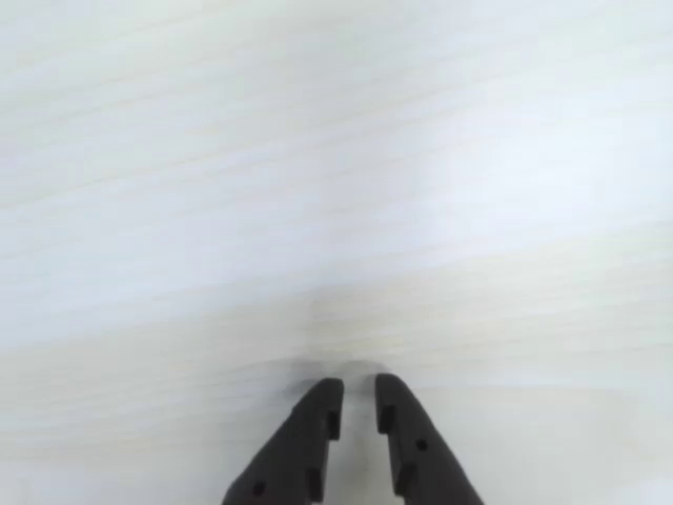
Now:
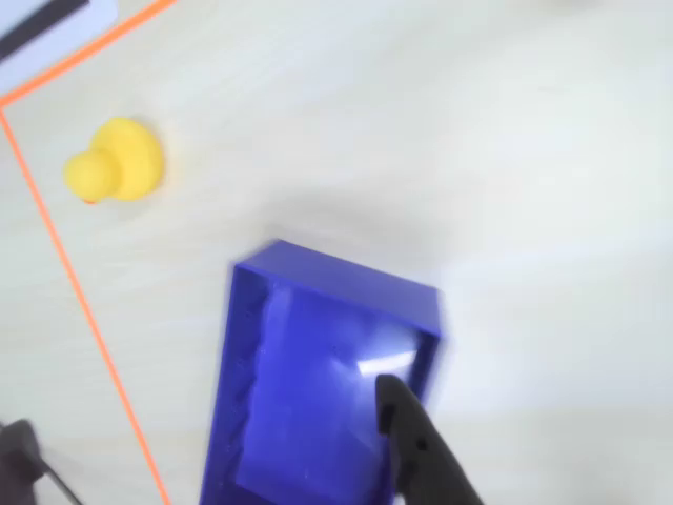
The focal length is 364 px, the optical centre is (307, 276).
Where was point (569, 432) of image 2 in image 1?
[295, 291]
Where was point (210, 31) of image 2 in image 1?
out of view
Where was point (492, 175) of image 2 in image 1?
out of view
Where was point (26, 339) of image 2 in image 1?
out of view
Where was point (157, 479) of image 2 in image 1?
out of view
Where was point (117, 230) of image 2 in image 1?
out of view
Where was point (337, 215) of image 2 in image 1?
out of view
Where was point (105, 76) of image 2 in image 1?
out of view
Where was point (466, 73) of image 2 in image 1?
out of view
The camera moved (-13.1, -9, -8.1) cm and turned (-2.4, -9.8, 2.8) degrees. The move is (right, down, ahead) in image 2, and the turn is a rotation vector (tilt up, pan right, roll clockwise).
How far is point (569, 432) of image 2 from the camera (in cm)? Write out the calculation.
Same point in image 1: (295, 291)
Lens distortion: small
With the camera's turn undone = (295, 291) rotated by (2.4, 9.8, -2.8) degrees = (358, 275)
Disparity in x = 358 - 569 = -211 px
Pixels from centre = 358 - 307 = 51 px
Depth = (focal length * move right - pixels from centre * move ahead) / disparity = (364 * (-13.1) - 51 * (-8.1)) / (-211) = (-4768.4 - (-413.1)) / (-211) = -4355.3 / (-211) = 20.6 cm
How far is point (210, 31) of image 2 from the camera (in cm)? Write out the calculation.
Same point in image 1: out of view, so can't triangulate
Depth by eye ≈ 26.2 cm
